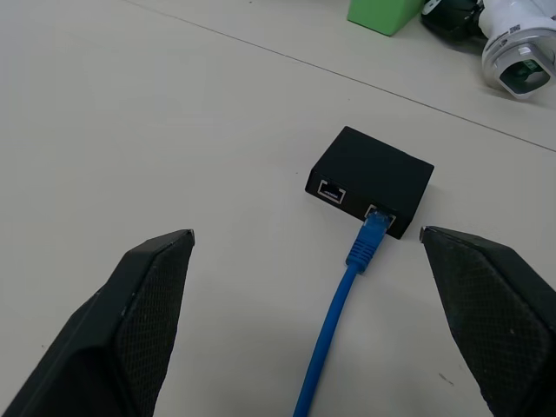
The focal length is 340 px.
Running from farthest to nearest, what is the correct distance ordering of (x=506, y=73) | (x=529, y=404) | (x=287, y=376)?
(x=506, y=73) > (x=287, y=376) > (x=529, y=404)

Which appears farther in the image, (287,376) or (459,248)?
(287,376)

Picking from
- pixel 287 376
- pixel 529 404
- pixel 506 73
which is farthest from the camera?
pixel 506 73

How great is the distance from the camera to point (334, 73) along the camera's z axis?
0.925 ft

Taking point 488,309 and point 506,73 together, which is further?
point 506,73

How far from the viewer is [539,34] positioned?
256mm

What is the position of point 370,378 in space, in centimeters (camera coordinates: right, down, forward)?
(3.8, 6.7, 13.3)

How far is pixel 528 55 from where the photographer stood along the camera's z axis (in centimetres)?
25.8

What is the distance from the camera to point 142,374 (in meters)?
0.066

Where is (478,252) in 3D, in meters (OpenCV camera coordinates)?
(0.045, 0.010, 0.075)

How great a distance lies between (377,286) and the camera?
0.160m

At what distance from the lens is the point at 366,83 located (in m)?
0.276

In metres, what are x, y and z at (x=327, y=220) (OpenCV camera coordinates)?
(0.029, 0.006, 0.184)

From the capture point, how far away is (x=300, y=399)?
0.125 m

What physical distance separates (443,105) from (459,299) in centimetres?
22.8

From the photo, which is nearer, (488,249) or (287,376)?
(488,249)

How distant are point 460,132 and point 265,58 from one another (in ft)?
0.536

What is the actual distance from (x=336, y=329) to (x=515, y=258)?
0.287ft

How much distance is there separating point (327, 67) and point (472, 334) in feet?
0.838

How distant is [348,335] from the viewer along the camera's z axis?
0.472 feet

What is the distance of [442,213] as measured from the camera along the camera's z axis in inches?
7.63

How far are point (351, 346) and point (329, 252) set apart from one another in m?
0.046

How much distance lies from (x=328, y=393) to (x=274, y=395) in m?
0.021
